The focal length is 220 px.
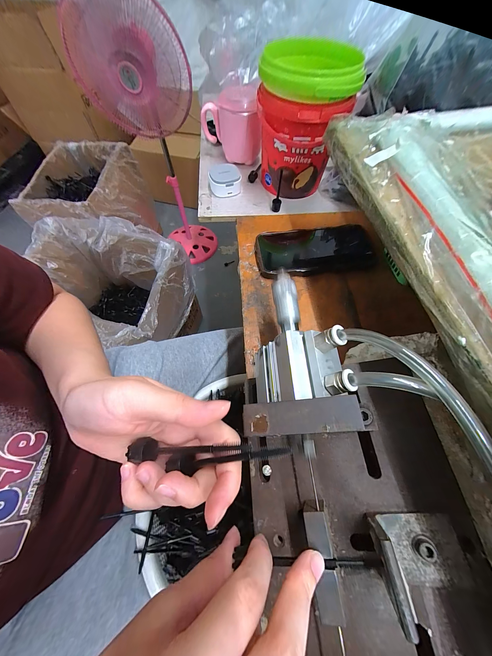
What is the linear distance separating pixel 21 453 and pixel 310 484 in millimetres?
241

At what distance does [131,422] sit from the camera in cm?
12.6

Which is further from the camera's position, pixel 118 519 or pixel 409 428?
pixel 118 519

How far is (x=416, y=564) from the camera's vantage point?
0.139 m

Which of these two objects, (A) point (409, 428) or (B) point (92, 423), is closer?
(B) point (92, 423)

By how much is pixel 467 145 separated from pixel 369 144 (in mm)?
94

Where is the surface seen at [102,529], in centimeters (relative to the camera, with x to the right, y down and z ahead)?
(-19.1, 26.8, 29.6)

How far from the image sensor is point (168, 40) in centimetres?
58.8

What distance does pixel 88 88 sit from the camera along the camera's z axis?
0.694 m

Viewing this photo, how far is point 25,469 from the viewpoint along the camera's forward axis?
0.629 ft

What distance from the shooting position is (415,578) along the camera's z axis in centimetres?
13.7

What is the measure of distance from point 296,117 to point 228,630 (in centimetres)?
44.7

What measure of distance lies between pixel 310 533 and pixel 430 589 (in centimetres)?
7.8

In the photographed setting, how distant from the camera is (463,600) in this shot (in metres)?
0.131

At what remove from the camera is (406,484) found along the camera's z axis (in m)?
0.160

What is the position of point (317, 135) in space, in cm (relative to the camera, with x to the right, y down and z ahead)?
(9.8, -26.4, 30.5)

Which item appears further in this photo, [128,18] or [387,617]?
[128,18]

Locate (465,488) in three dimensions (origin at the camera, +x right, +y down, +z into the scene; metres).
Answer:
(0.159, 0.116, 0.161)

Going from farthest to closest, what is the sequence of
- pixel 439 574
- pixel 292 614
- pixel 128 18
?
1. pixel 128 18
2. pixel 439 574
3. pixel 292 614

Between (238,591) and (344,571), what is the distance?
9.5 centimetres

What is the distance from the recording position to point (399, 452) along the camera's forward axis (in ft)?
0.557

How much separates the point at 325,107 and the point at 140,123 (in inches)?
30.96

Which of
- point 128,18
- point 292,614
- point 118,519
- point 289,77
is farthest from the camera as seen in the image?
point 128,18
